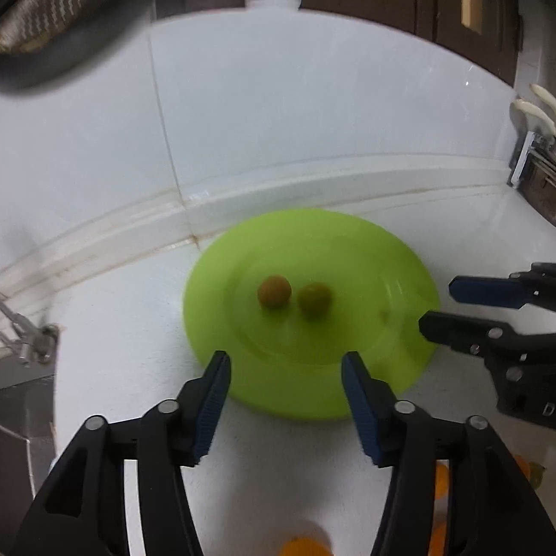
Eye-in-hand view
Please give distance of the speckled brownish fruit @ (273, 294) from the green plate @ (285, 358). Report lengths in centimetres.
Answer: 5.1 centimetres
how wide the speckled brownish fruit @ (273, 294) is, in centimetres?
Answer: 2.7 centimetres
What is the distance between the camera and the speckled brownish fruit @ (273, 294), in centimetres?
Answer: 20.7 centimetres
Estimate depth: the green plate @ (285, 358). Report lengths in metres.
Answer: 0.189 metres
